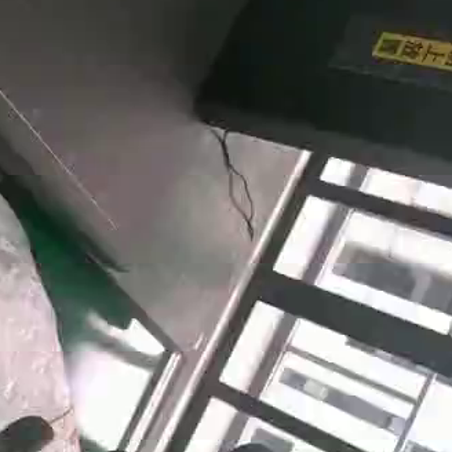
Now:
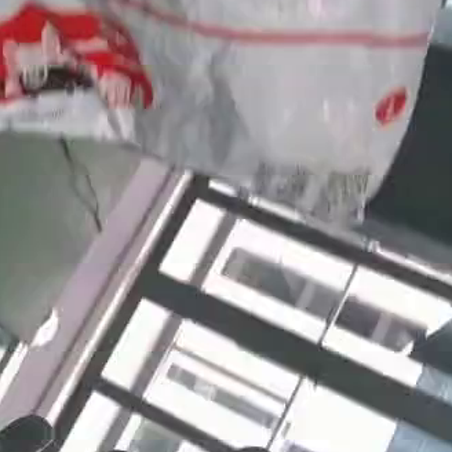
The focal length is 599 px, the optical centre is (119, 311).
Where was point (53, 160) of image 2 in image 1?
[214, 171]
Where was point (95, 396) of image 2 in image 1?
[214, 400]
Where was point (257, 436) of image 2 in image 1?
[378, 437]
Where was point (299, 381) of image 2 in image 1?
[427, 378]
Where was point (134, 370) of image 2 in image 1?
[248, 372]
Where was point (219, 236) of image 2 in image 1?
[331, 231]
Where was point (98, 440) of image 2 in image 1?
[214, 444]
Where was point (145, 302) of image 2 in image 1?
[260, 303]
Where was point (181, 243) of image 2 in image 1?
[292, 241]
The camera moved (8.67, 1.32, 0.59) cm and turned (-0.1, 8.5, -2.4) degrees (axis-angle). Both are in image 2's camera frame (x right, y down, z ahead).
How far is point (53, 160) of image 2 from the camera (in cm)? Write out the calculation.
Same point in image 1: (214, 171)
Lens distortion: small
With the camera's turn undone = (214, 171) rotated by (0.1, -8.5, 2.4) degrees = (130, 174)
Disparity in x = 130 - 53 = 77 px
Pixels from centre = 130 - 119 = 11 px
Depth = (focal length · move right - pixels from centre · move ahead) / disparity = (599 · 8.67 - 11 · 0.59) / 77 = (5193.33 - 6.49) / 77 = 5186.84 / 77 = 67.4 cm
